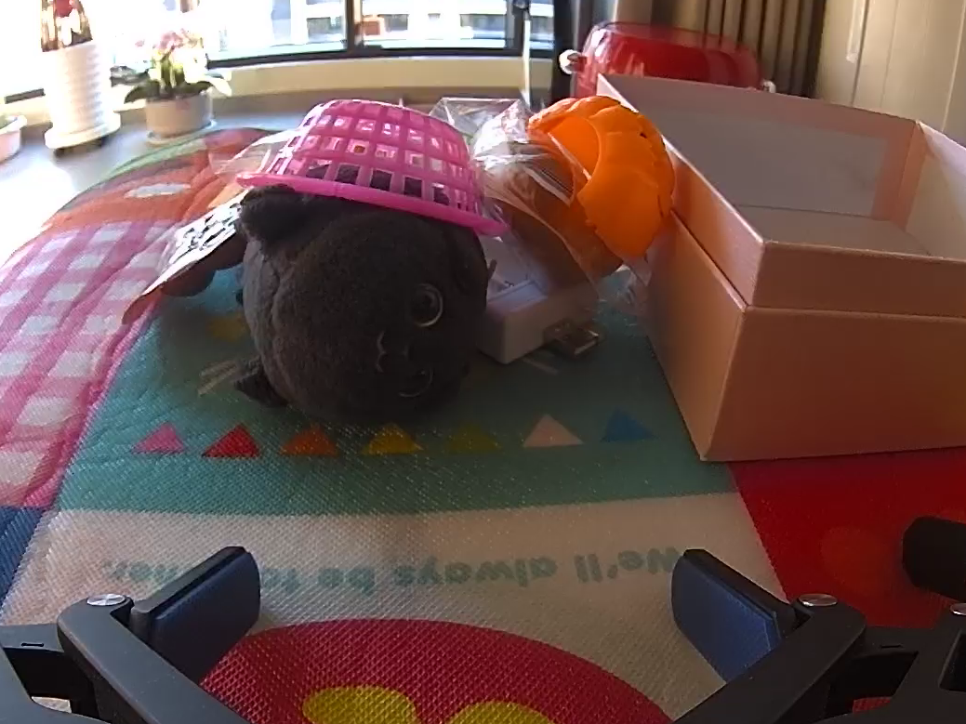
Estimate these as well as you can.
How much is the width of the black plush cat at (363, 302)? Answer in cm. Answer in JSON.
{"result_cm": 6.3}
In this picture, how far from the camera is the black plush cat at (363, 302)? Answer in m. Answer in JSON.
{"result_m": 0.160}
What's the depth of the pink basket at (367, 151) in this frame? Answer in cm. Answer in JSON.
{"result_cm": 17.3}
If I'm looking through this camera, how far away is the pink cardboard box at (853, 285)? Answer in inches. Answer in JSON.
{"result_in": 6.0}
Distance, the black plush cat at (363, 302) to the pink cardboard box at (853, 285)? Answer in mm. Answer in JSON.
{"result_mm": 121}
